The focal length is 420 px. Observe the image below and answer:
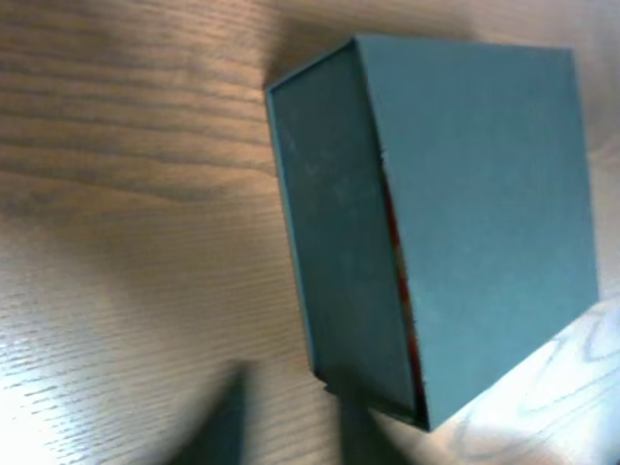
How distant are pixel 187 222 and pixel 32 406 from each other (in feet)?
0.360

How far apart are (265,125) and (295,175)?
0.036 metres

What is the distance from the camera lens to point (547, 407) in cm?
43.4

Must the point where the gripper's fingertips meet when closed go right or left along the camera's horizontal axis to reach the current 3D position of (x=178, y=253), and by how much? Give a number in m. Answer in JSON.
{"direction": "left", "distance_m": 0.064}

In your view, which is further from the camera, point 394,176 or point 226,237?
point 226,237

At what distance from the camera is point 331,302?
0.238 meters

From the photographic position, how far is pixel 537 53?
27.1 centimetres

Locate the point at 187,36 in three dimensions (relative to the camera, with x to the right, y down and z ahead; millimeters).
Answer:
(-66, -106, 224)

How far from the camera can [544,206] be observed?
266 mm

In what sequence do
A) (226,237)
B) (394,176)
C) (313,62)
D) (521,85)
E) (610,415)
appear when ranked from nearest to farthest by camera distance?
(394,176), (313,62), (226,237), (521,85), (610,415)

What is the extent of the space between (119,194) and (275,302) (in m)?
0.108

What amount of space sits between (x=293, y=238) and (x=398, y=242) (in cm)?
8.4

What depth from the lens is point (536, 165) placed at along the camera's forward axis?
26.2cm

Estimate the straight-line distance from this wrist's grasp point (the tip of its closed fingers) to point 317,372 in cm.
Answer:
17.8

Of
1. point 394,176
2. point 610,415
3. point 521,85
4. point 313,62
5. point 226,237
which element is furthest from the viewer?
point 610,415

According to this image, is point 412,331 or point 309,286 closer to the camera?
point 412,331

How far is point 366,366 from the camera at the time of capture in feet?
0.732

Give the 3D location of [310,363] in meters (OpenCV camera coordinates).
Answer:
(0.000, 0.083, 0.265)

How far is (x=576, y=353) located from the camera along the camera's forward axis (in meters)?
0.472

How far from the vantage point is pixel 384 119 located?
186 mm

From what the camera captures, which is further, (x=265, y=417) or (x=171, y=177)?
(x=265, y=417)

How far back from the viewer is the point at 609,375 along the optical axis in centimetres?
51.7

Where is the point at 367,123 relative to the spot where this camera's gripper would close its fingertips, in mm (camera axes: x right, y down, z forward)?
(31, -82, 94)

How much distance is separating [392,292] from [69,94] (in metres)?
0.177

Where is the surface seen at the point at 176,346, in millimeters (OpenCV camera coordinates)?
(-71, 60, 217)

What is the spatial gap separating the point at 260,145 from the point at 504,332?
0.566 feet

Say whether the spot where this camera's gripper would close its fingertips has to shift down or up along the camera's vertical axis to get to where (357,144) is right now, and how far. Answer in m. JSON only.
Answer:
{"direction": "up", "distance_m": 0.075}
